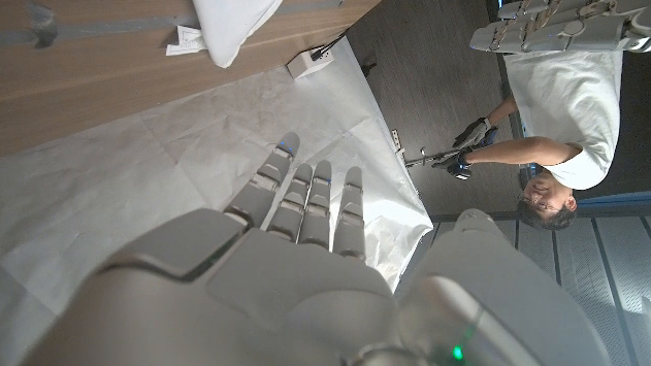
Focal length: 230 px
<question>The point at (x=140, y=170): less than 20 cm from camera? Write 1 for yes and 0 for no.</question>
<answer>0</answer>
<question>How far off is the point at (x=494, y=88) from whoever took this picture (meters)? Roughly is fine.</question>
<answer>1.52 m</answer>
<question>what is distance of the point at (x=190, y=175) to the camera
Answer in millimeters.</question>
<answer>453 mm</answer>
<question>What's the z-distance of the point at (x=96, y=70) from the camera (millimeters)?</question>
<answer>265 mm</answer>
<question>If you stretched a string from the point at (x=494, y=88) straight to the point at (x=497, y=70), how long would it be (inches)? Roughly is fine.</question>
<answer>4 in</answer>
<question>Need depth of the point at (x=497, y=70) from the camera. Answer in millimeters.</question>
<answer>1473 mm</answer>
